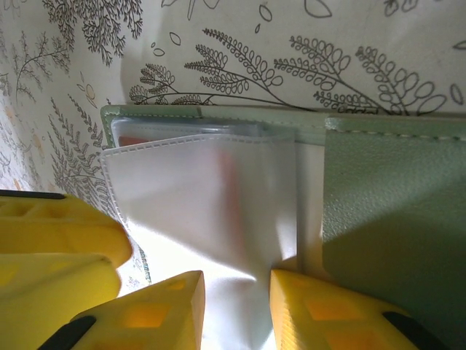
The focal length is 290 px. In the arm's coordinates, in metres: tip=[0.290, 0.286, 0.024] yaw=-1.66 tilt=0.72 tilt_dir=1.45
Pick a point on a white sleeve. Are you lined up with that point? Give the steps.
White sleeve: pixel (204, 197)
Where the gripper would land if lowered vertically: (242, 280)
Error right in the image ~ -0.013 m
Error up in the image ~ 0.028 m
Image right, in the arm's axes = (cos(yaw), sin(yaw)) = (cos(-1.66), sin(-1.66)) = (-0.089, -0.996)
Image up, in the arm's axes = (-sin(yaw), cos(yaw)) = (0.996, -0.089)
Move = error right * image right + error up * image up = -0.013 * (-0.089, -0.996) + 0.028 * (0.996, -0.089) = (0.029, 0.010) m
New position = tip + move = (0.290, 0.286) + (0.029, 0.010) = (0.319, 0.296) m
Distance to move = sqrt(0.029**2 + 0.010**2) = 0.031 m
Lined up (within 0.02 m)? 0.031 >= 0.02, so no
